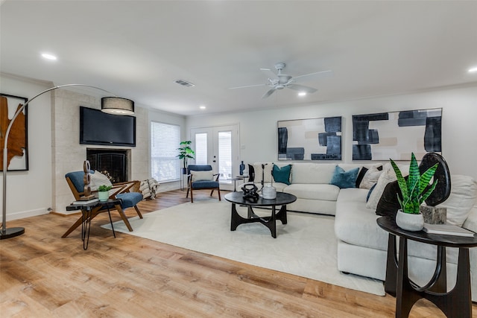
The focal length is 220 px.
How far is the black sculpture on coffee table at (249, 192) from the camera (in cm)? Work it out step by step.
Opposite edges: (250, 183), (250, 201)
Actual size ≈ 28.4 cm
Size in the image = 201 − 183 = 18 px
Distance = focal length × actual size / size in the image = 220 × 28.4 / 18 = 347.1 cm
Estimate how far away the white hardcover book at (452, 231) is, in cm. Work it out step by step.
Opposite edges: (423, 228), (474, 232)
Actual size ≈ 30.4 cm
Size in the image = √((474 − 423)² + (232 − 228)²) = 51 px
Distance = focal length × actual size / size in the image = 220 × 30.4 / 51 = 131.1 cm
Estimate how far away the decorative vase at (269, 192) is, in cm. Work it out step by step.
Opposite edges: (261, 192), (276, 192)
Actual size ≈ 21.2 cm
Size in the image = 276 − 261 = 15 px
Distance = focal length × actual size / size in the image = 220 × 21.2 / 15 = 310.9 cm
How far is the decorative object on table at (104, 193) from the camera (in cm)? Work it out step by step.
Opposite edges: (104, 184), (104, 201)
Actual size ≈ 21.5 cm
Size in the image = 201 − 184 = 17 px
Distance = focal length × actual size / size in the image = 220 × 21.5 / 17 = 278.2 cm
